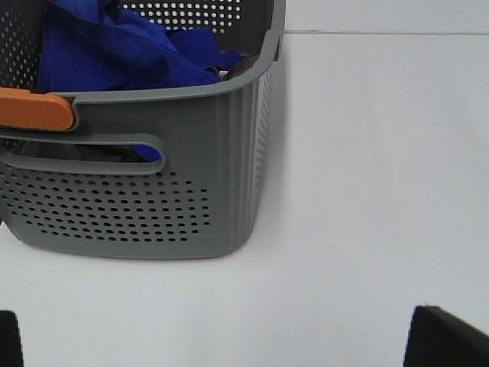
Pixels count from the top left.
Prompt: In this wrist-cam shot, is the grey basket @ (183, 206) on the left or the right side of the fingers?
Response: left

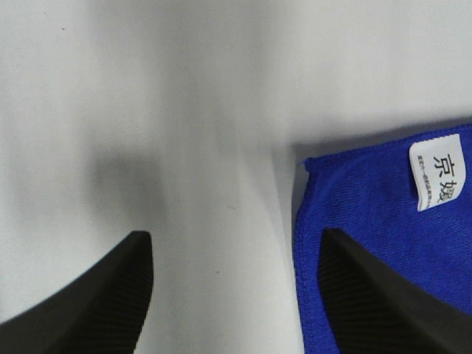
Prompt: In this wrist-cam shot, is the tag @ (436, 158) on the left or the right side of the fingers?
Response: right

